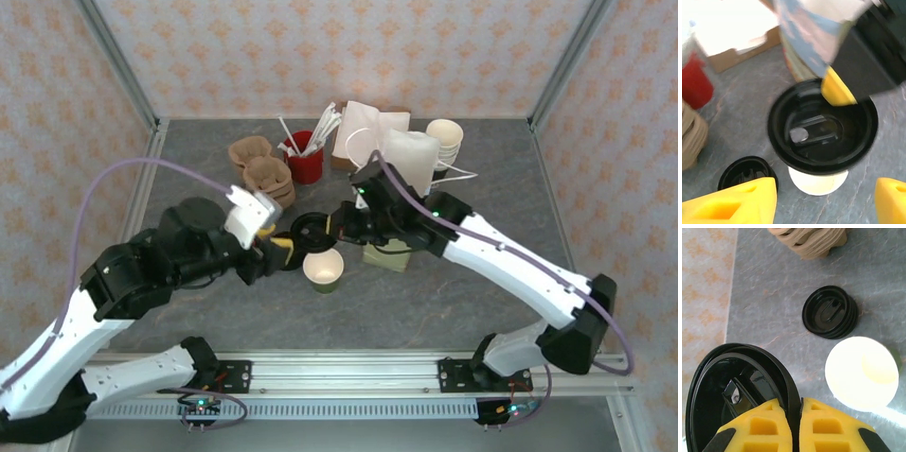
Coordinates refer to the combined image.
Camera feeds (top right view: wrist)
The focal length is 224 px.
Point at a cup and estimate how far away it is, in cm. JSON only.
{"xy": [817, 181], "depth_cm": 30.5}
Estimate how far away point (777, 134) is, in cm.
17.6
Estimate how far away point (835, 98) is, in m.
0.193
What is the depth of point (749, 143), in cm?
45.3
